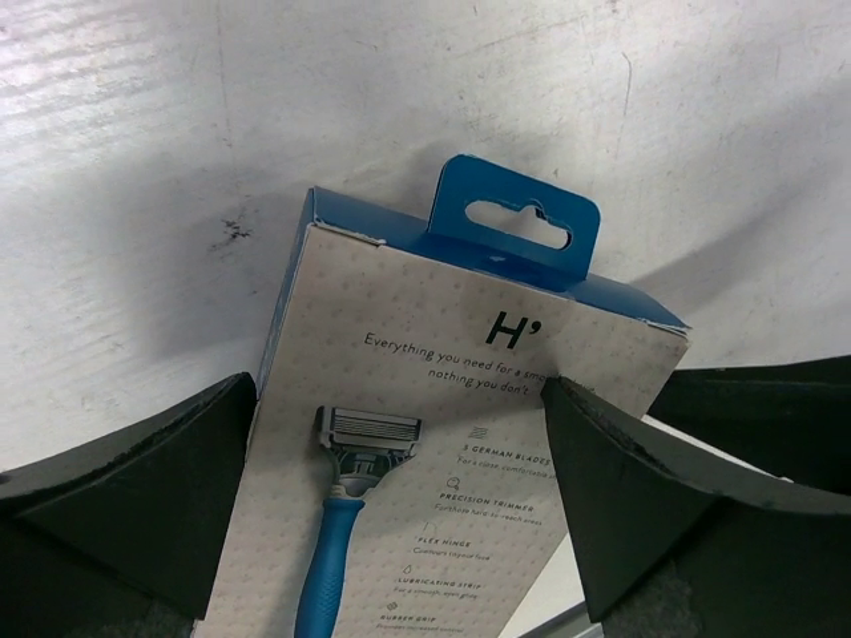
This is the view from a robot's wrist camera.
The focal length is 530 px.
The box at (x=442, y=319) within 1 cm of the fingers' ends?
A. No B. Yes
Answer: A
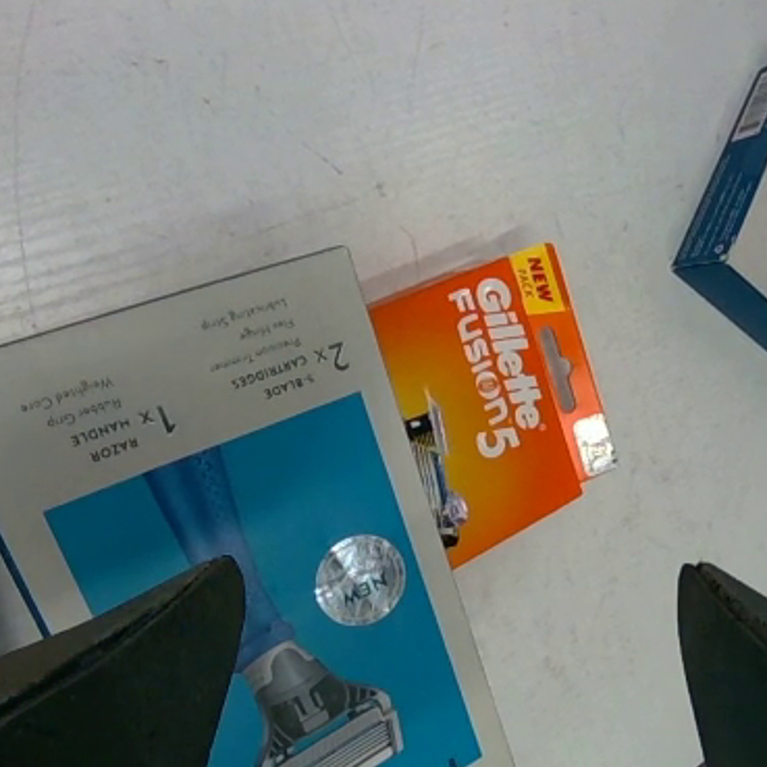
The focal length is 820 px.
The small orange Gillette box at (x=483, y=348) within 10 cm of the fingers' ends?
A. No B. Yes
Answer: A
